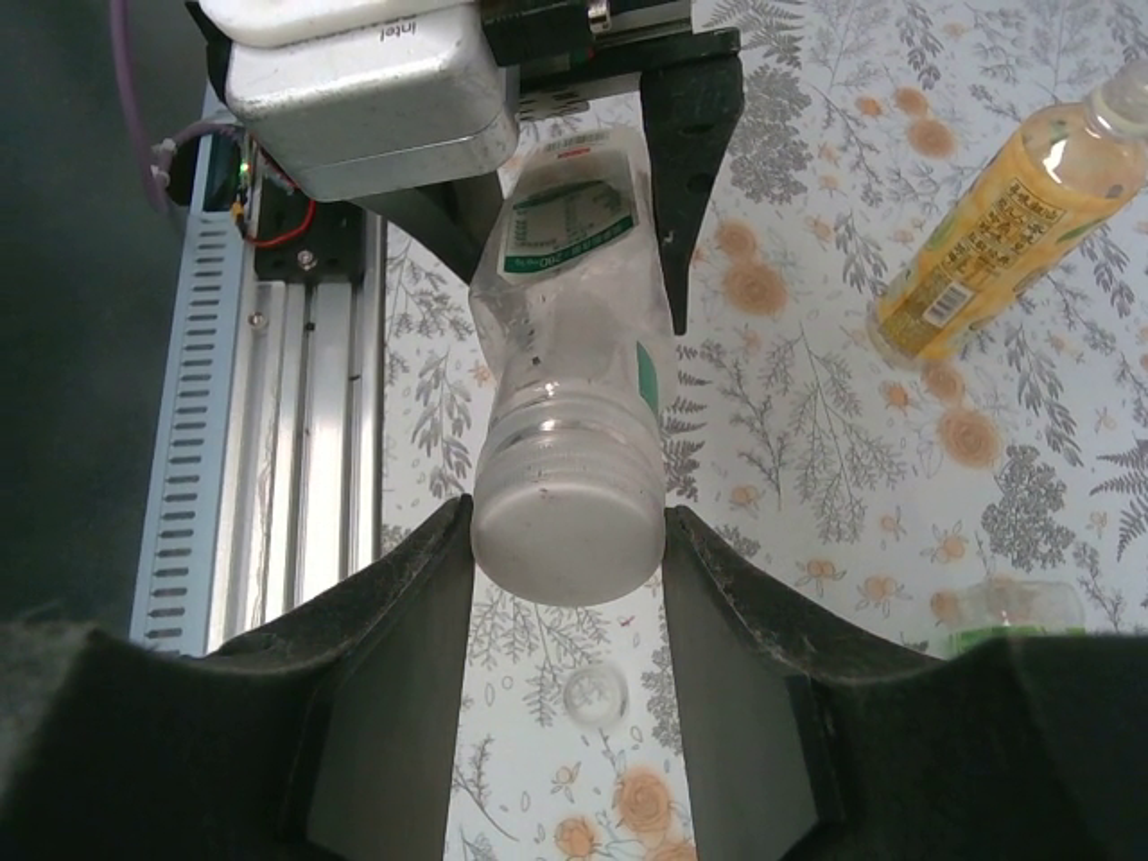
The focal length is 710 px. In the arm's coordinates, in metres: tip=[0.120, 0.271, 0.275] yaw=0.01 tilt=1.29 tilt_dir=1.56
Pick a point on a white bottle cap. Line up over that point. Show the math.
White bottle cap: pixel (560, 539)
Going straight down, the gripper lands at: (569, 518)
Offset right in the picture ≈ -0.003 m
Offset up in the picture ≈ -0.008 m
Picture right, in the arm's axes = (cos(yaw), sin(yaw)) = (cos(0.01), sin(0.01)) = (1.000, 0.010)
Picture up, in the arm's axes = (-sin(yaw), cos(yaw)) = (-0.010, 1.000)
Move = offset right · picture right + offset up · picture up = -0.003 · (1.000, 0.010) + (-0.008) · (-0.010, 1.000) = (-0.003, -0.008) m
Target = tip + move = (0.120, 0.271) + (-0.003, -0.008) = (0.117, 0.263) m
Length of the move = √((-0.003)² + (-0.008)²) = 0.009 m
Lined up already (within 0.02 m)? 0.009 < 0.02, so yes
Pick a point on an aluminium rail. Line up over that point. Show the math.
Aluminium rail: pixel (269, 449)
Going straight down, the gripper lands at: (569, 518)
Offset right in the picture ≈ -0.163 m
Offset up in the picture ≈ 0.116 m
Picture right, in the arm's axes = (cos(yaw), sin(yaw)) = (cos(0.01), sin(0.01)) = (1.000, 0.010)
Picture up, in the arm's axes = (-sin(yaw), cos(yaw)) = (-0.010, 1.000)
Move = offset right · picture right + offset up · picture up = -0.163 · (1.000, 0.010) + 0.116 · (-0.010, 1.000) = (-0.164, 0.114) m
Target = tip + move = (0.120, 0.271) + (-0.164, 0.114) = (-0.044, 0.385) m
Length of the move = √((-0.164)² + 0.114²) = 0.200 m
Lined up already (within 0.02 m)? 0.200 ≥ 0.02, so no
